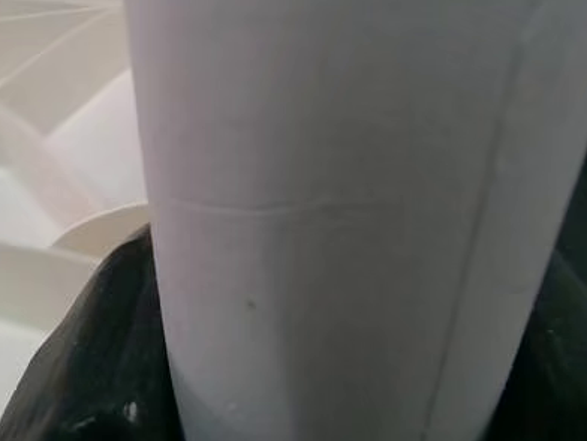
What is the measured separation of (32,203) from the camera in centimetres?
17.5

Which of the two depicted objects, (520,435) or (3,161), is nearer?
(520,435)

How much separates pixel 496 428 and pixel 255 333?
0.03 m

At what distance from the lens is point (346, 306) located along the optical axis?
2.09 inches

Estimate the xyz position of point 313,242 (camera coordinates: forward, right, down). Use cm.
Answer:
(5.1, 0.2, 0.2)

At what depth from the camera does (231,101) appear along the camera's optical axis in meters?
0.05

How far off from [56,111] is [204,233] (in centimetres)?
18.8

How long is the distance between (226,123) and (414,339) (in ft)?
0.08

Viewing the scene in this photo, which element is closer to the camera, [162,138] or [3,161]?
[162,138]

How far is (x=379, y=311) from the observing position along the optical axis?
5.3 centimetres

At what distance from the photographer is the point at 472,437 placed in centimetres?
6.4

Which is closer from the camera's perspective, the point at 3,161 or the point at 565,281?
the point at 565,281

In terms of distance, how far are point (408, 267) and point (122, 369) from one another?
0.03 metres

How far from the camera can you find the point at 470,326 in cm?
5.7

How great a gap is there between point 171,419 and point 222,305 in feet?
0.05

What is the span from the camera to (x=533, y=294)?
6.0 centimetres

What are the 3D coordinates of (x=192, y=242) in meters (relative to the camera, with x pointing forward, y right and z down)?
(0.054, -0.009, 0.002)

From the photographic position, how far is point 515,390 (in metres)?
0.06

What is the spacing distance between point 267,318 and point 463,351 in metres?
0.02

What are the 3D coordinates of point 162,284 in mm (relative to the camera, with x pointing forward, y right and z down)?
(60, -13, 6)

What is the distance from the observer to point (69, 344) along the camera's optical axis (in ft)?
0.20
